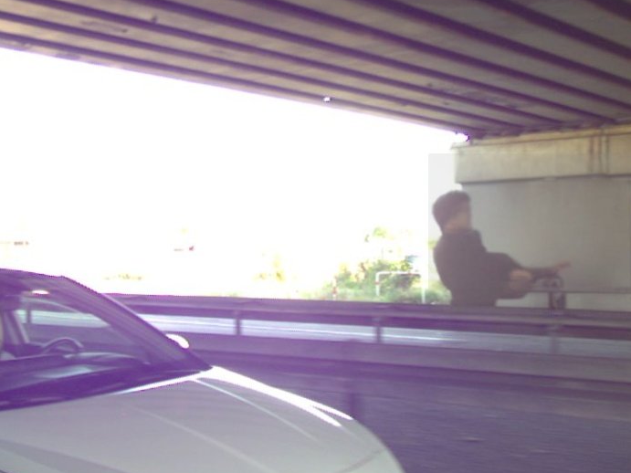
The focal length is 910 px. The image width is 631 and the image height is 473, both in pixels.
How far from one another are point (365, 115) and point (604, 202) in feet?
21.2

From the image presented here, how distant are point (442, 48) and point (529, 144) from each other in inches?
336

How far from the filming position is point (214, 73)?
58.4ft

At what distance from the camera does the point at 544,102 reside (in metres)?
23.8

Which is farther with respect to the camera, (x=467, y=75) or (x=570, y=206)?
(x=570, y=206)

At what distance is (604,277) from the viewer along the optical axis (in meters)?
25.1

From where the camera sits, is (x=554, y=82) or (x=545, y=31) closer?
(x=545, y=31)

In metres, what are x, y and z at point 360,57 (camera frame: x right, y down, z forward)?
(0.73, -3.17, 17.27)

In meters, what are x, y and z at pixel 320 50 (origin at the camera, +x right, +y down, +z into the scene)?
(0.03, -3.17, 16.47)

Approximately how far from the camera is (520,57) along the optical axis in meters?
17.9

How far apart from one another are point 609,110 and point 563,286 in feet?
14.5

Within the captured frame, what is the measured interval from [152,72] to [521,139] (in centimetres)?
1229

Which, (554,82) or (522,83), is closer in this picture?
(522,83)

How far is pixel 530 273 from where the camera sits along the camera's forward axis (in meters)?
25.9

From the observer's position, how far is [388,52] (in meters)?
16.8

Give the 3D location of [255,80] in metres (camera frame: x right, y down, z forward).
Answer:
(-1.27, -3.06, 18.67)

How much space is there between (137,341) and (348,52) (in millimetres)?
13993

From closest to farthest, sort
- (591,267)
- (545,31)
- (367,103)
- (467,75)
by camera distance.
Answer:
1. (545,31)
2. (467,75)
3. (367,103)
4. (591,267)

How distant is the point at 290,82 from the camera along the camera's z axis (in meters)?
19.1

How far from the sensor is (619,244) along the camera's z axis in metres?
24.9

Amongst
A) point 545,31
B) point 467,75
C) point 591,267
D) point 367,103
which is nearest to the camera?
point 545,31

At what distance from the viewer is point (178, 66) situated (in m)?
17.0

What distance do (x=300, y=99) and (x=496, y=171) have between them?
24.7 ft
